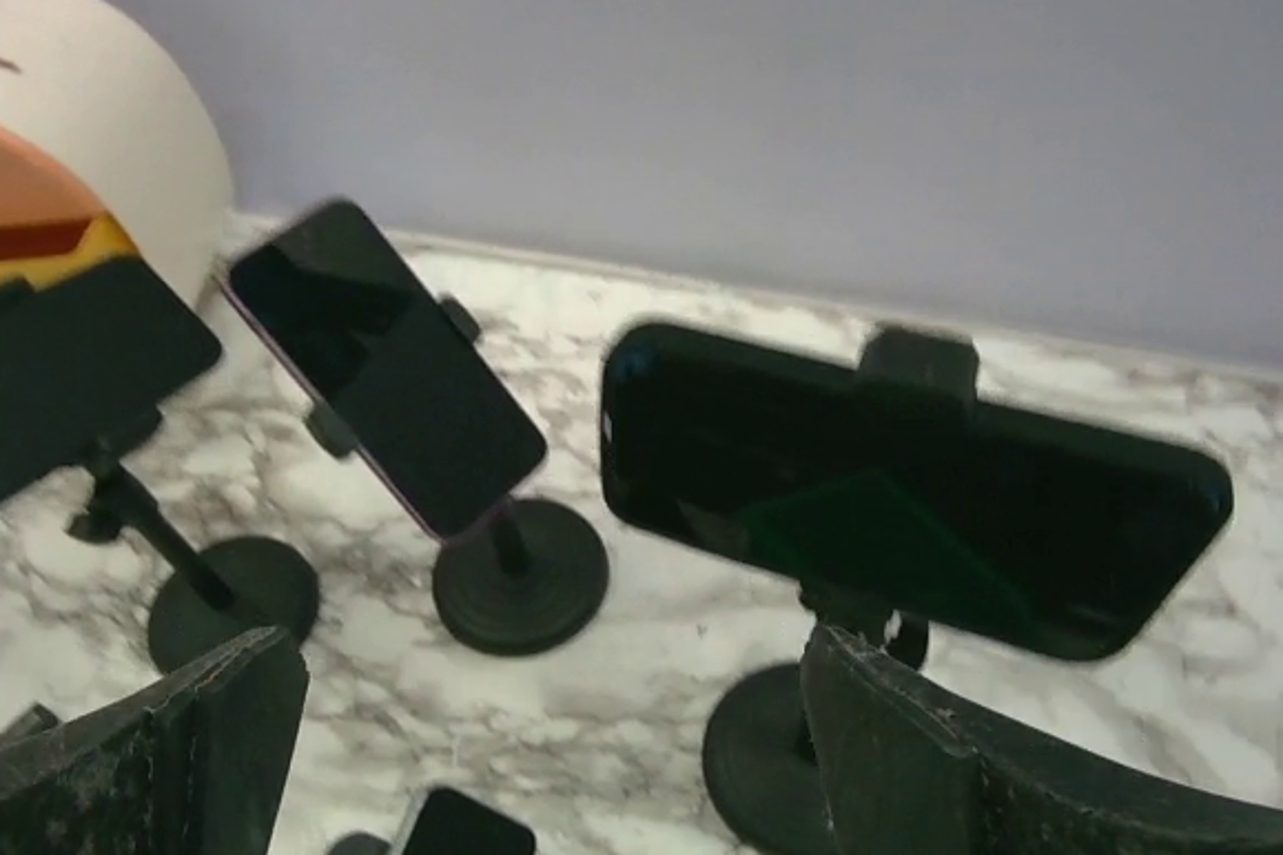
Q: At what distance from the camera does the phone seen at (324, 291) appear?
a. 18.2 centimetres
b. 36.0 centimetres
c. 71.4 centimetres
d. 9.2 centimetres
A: b
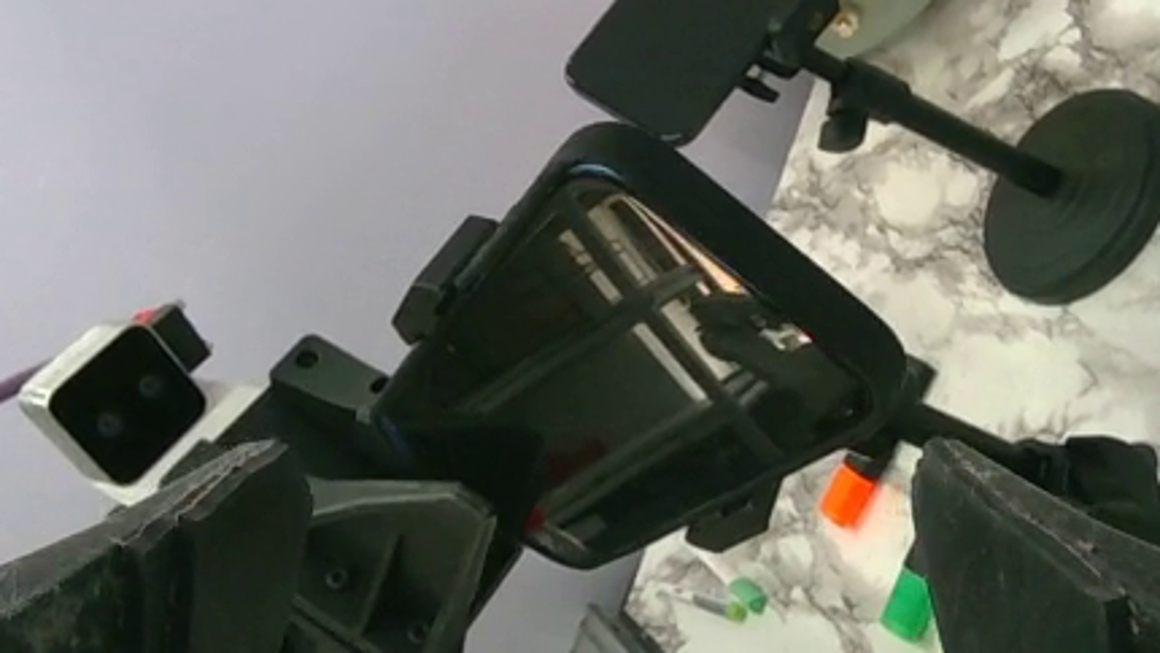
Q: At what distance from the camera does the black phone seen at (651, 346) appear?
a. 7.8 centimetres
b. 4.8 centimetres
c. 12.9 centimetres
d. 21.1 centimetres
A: d
